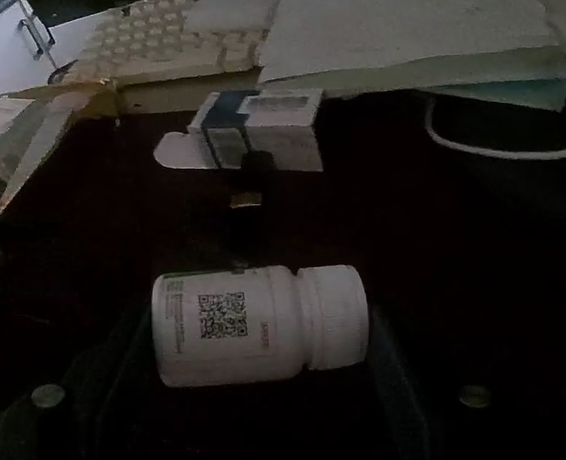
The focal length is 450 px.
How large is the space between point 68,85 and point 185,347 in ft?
1.020

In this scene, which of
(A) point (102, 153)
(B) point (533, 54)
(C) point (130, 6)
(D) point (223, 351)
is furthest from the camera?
(C) point (130, 6)

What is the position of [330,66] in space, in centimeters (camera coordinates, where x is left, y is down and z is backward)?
(-2.9, -9.5, -25.2)

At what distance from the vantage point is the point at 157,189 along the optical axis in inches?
10.58

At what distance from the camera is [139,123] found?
0.325 metres

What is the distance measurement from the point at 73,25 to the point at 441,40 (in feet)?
4.239

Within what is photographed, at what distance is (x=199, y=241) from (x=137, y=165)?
94mm

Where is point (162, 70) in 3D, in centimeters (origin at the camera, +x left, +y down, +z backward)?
(9.4, -12.4, -33.2)

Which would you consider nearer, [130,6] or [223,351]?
[223,351]

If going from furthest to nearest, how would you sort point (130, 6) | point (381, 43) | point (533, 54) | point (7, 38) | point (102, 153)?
point (7, 38) > point (130, 6) > point (102, 153) > point (381, 43) > point (533, 54)

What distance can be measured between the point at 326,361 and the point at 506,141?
15.1 centimetres

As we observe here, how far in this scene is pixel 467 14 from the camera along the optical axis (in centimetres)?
23.5

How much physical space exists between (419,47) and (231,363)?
0.671 feet

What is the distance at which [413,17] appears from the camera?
250 millimetres

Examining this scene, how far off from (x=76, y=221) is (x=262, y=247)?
13.2 centimetres

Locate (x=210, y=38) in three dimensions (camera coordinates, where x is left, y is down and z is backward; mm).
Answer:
(56, -151, -334)

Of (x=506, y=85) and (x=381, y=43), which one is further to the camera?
(x=381, y=43)

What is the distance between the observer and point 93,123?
0.308 m

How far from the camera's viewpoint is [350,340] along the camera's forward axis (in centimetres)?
11.4

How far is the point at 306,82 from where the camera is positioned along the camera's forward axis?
257mm

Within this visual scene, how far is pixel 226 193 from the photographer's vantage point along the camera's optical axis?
251 mm

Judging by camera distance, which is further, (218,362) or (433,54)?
(433,54)

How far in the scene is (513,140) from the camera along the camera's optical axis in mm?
199
